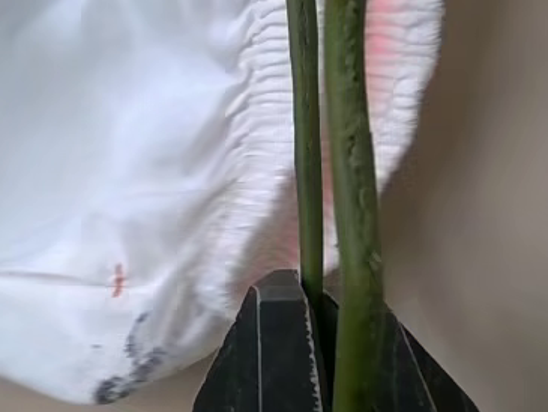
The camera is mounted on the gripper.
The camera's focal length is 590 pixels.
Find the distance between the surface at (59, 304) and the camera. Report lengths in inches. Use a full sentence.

The surface at (59, 304) lies at roughly 7.5 inches from the camera.

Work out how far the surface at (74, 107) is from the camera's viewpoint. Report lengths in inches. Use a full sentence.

From the lens, the surface at (74, 107) is about 8.6 inches away.

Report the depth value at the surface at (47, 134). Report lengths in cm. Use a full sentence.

The distance between the lens and the surface at (47, 134) is 22.6 centimeters.

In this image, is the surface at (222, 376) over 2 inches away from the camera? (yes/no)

yes

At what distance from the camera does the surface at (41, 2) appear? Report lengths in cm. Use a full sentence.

In this image, the depth of the surface at (41, 2) is roughly 23.8 centimeters.

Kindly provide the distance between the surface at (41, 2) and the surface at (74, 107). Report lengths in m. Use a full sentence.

The 3D distance between the surface at (41, 2) and the surface at (74, 107) comes to 0.052 meters.

